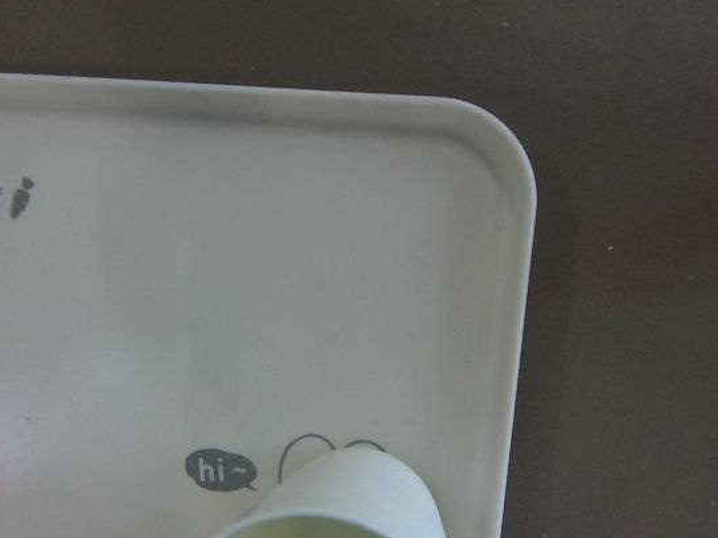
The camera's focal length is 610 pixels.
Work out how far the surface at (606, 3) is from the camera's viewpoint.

21.1 cm.

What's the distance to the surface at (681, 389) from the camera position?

20.9 cm.

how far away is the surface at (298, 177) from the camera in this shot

22.5 cm.

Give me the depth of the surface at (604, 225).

21.2 cm.

